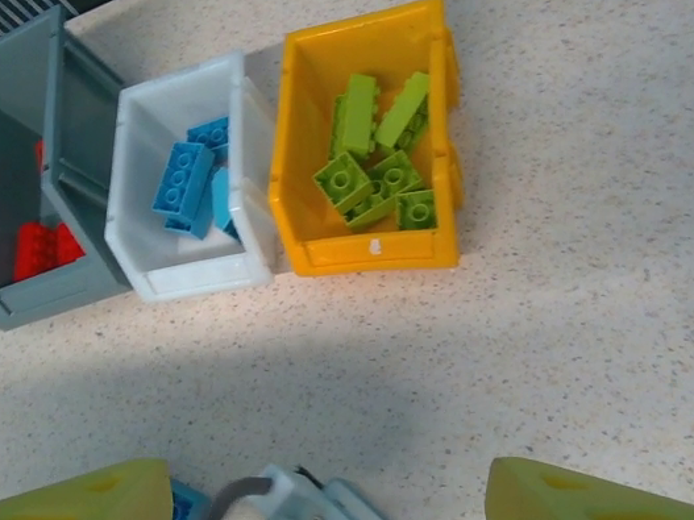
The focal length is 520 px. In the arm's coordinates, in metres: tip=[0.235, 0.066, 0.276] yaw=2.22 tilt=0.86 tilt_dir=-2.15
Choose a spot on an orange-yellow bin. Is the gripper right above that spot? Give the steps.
Orange-yellow bin: at (357, 252)
Where the gripper would land: (478, 473)
Gap right in the picture: about -0.063 m
Gap up in the picture: about 0.147 m
Picture right, in the arm's axes = (cos(yaw), sin(yaw)) = (cos(2.22), sin(2.22)) = (-0.605, 0.797)
Picture up, in the arm's axes = (-sin(yaw), cos(yaw)) = (-0.797, -0.605)
Move = gap right * picture right + gap up * picture up = -0.063 * (-0.605, 0.797) + 0.147 * (-0.797, -0.605) = (-0.079, -0.139) m
Goal = tip + move = (0.235, 0.066) + (-0.079, -0.139) = (0.156, -0.073) m
Distance to move = sqrt((-0.079)^2 + (-0.139)^2) = 0.160 m
Lined up (within 0.02 m)? 0.160 >= 0.02, so no
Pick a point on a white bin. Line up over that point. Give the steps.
White bin: at (179, 266)
Where the gripper would land: (478, 473)
Gap right in the picture: about -0.207 m
Gap up in the picture: about 0.156 m
Picture right, in the arm's axes = (cos(yaw), sin(yaw)) = (cos(2.22), sin(2.22)) = (-0.605, 0.797)
Picture up, in the arm's axes = (-sin(yaw), cos(yaw)) = (-0.797, -0.605)
Move = gap right * picture right + gap up * picture up = -0.207 * (-0.605, 0.797) + 0.156 * (-0.797, -0.605) = (0.001, -0.259) m
Goal = tip + move = (0.235, 0.066) + (0.001, -0.259) = (0.236, -0.193) m
Distance to move = sqrt(0.001^2 + (-0.259)^2) = 0.259 m
Already lined up (within 0.02 m)? 0.259 >= 0.02, so no
